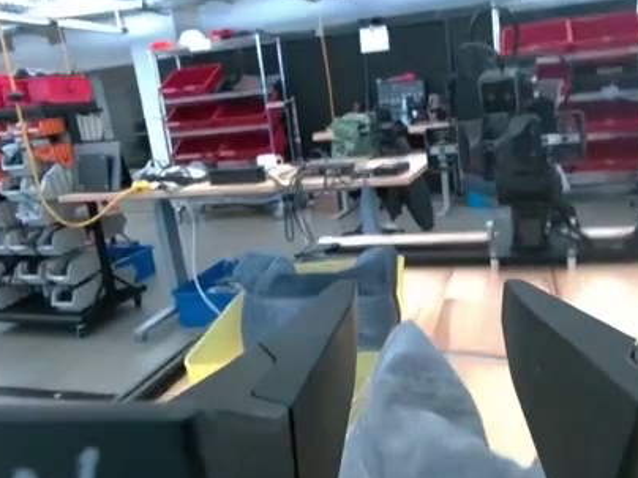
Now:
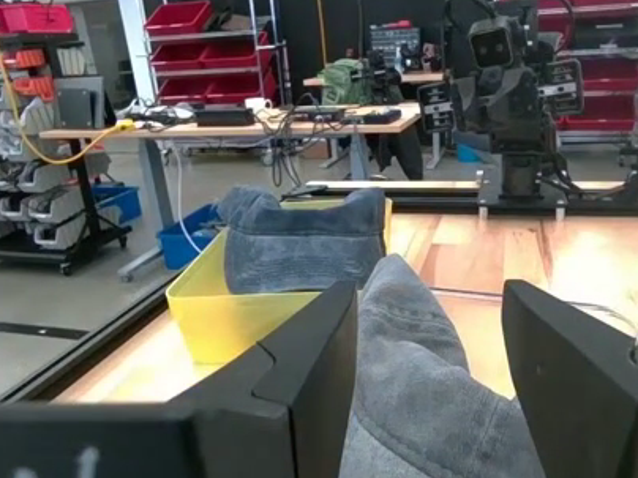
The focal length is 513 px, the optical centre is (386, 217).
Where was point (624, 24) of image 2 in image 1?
[624, 67]
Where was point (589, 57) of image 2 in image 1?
[592, 101]
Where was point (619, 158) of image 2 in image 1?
[630, 199]
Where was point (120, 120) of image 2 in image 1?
[136, 182]
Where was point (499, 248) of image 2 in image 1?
hidden
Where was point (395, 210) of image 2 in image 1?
[407, 265]
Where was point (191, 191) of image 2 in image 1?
[205, 248]
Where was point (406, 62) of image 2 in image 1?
[412, 113]
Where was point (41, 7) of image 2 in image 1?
[63, 78]
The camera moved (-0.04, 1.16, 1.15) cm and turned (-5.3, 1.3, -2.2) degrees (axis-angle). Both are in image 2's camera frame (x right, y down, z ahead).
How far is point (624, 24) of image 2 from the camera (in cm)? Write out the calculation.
In image 1: (624, 67)
Lens distortion: small
Corrected for the turn = (624, 67) rotated by (5.3, -1.3, 2.2) degrees = (624, 25)
Parallax in y = 25 − 24 = 1 px, too small to triangulate
Depth ≈ 363.9 cm
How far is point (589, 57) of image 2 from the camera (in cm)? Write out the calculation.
In image 1: (592, 101)
Lens distortion: small
Corrected for the turn = (592, 101) rotated by (5.3, -1.3, 2.2) degrees = (589, 59)
Parallax in y = 59 − 57 = 2 px, too small to triangulate
Depth ≈ 366.4 cm
